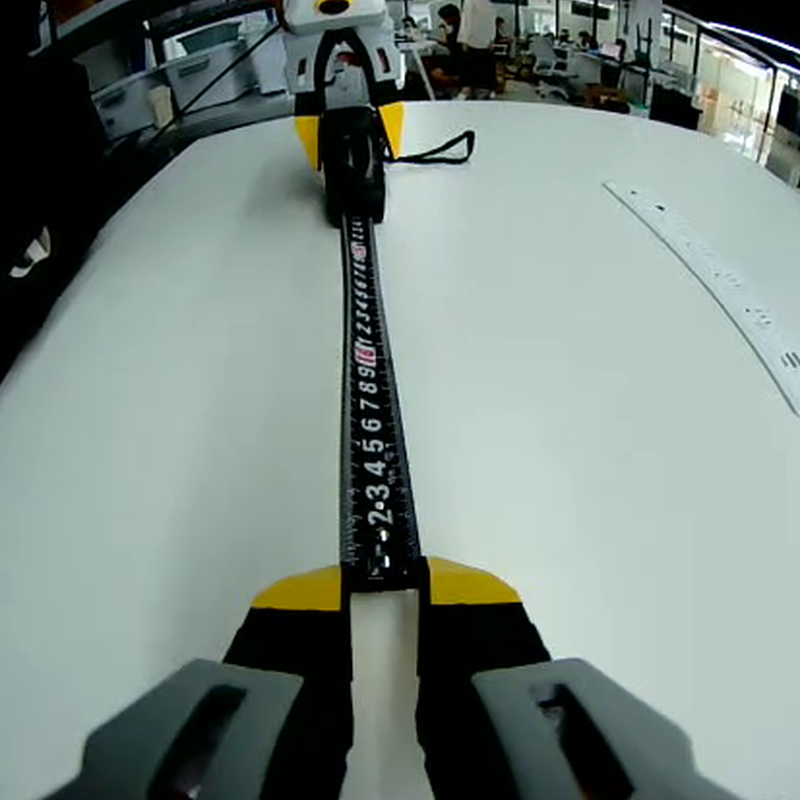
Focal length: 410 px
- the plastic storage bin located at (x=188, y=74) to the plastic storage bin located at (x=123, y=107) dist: 32.4 centimeters.
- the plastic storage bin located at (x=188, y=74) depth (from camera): 103.7 centimeters.
